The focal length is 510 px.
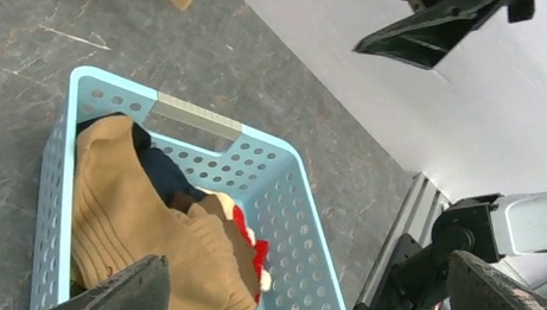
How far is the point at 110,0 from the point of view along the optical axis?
60.8 centimetres

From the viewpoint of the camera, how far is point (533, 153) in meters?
0.781

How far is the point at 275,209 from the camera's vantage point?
477 millimetres

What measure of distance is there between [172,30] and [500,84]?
482mm

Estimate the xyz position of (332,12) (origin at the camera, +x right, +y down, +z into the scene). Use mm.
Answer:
(95, -222, 821)

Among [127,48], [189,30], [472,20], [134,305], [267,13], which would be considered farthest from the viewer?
[267,13]

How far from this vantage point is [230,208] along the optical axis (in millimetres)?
477

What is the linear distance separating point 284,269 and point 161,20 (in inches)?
14.24

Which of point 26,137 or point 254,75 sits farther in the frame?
point 254,75

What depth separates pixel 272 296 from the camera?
442 millimetres

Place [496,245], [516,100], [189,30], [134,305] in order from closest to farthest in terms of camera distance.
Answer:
[134,305] < [496,245] < [189,30] < [516,100]

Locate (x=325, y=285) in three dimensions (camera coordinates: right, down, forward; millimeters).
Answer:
(42, 104, 400)

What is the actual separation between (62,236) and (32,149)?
0.157 meters

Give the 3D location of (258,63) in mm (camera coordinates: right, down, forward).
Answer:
(-20, -127, 740)

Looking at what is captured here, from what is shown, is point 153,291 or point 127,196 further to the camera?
point 127,196

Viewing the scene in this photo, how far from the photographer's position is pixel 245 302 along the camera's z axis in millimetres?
336

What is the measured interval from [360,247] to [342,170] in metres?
0.129

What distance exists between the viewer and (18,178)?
1.267ft

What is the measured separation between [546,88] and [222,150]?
20.92 inches

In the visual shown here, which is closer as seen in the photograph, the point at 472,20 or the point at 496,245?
the point at 472,20

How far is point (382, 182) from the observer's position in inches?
29.58

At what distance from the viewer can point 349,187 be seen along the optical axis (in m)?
0.682

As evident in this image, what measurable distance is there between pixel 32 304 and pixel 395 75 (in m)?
0.644
